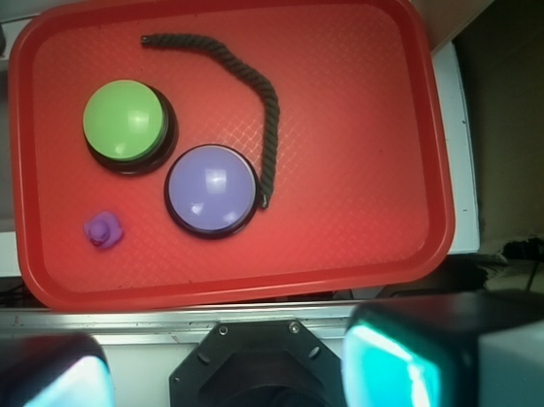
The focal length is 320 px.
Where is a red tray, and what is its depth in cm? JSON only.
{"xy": [364, 147], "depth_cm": 31.1}
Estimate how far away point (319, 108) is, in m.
0.311
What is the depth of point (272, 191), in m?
0.302
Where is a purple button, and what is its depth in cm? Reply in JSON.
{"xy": [210, 190], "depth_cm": 27.4}
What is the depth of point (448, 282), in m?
0.325
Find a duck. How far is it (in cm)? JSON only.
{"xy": [103, 229], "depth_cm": 28.3}
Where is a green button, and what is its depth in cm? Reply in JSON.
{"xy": [127, 120], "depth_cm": 27.3}
